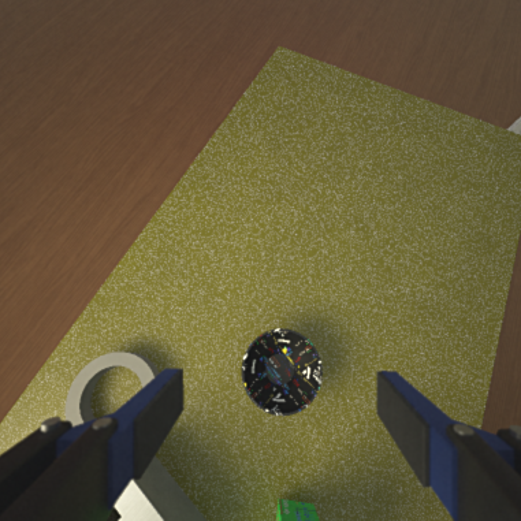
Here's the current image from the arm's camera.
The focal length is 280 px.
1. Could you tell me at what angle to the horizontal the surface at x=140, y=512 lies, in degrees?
0
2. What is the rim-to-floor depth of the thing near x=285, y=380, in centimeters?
4.0
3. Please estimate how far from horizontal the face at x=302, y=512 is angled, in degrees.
90
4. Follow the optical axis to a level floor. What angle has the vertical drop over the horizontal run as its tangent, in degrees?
71
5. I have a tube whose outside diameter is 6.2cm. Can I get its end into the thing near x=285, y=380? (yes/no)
Yes.
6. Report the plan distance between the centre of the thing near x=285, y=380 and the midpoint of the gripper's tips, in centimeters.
1.8
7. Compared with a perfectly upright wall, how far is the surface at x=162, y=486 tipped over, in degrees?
0
